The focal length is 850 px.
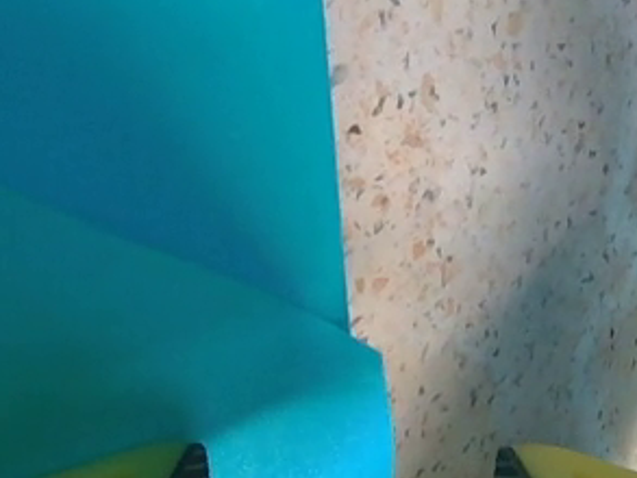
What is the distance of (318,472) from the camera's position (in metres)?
0.113

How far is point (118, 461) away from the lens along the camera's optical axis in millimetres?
85

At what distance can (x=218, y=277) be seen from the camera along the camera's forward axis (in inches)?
3.77

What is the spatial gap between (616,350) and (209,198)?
131mm

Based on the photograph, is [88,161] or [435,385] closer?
[88,161]

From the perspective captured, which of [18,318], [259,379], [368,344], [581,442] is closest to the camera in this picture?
[18,318]

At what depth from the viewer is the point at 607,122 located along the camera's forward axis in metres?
0.166

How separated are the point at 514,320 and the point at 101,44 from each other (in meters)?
0.099

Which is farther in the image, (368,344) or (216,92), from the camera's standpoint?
(368,344)

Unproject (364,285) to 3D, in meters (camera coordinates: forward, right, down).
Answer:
(0.119, 0.006, 0.006)

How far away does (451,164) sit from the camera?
0.421ft

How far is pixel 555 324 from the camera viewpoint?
0.167 metres

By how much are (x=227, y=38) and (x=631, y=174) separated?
11.8 cm

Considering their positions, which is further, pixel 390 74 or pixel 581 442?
pixel 581 442

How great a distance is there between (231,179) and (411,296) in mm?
44

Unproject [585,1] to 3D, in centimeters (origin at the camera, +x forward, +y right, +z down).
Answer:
(14.9, 4.8, -4.3)

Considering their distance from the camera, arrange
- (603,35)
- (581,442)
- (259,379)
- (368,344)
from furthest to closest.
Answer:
(581,442)
(603,35)
(368,344)
(259,379)

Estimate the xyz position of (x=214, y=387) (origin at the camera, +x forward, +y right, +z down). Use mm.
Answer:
(97, -12, 17)

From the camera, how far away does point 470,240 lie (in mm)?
137

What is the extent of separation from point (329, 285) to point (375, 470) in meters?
0.029

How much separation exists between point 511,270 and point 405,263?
0.032 metres

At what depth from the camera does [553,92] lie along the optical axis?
14.7cm

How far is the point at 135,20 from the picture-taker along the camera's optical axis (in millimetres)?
80
